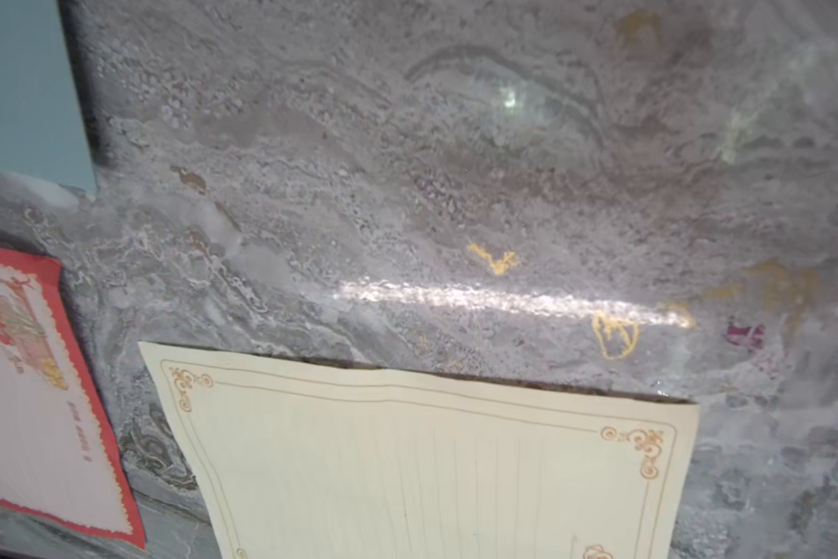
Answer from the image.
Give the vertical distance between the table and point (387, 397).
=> It's 0.000 m up.
